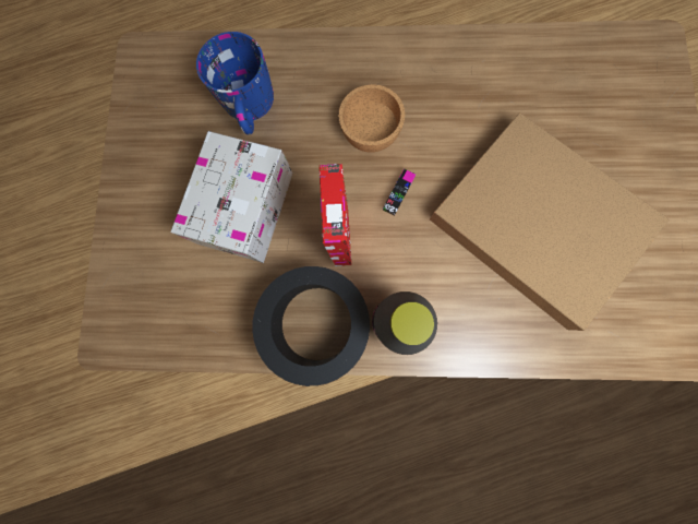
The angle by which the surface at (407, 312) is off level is 0°.
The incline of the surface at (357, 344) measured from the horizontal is 0°.
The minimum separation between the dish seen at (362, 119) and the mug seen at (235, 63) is 0.083 metres.
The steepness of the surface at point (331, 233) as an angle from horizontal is 0°.
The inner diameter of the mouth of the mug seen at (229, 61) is 0.066 metres.
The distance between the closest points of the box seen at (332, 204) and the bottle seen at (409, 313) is 0.051 metres.
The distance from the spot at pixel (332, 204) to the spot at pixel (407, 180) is 0.150 metres.
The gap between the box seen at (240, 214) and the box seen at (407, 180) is 0.111 metres.
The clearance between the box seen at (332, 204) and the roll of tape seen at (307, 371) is 0.010 metres.
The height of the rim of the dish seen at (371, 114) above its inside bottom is 0.021 metres.
